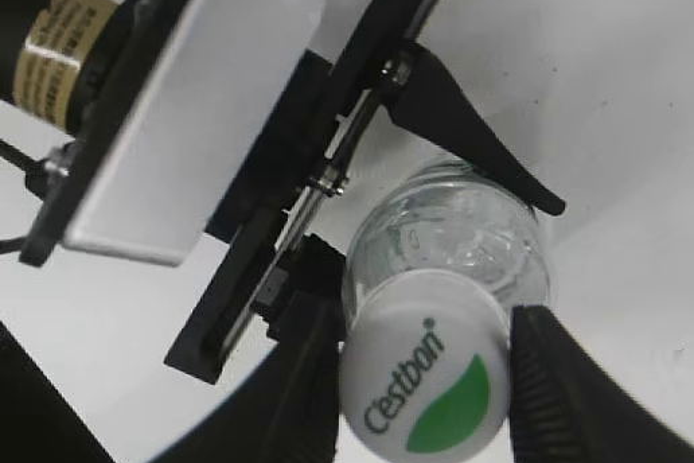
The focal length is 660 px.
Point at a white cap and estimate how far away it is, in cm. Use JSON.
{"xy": [425, 380], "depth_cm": 11.2}
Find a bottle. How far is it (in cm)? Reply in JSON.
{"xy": [447, 255], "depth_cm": 16.2}
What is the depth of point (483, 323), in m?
0.11
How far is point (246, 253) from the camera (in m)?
0.20
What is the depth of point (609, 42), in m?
0.27
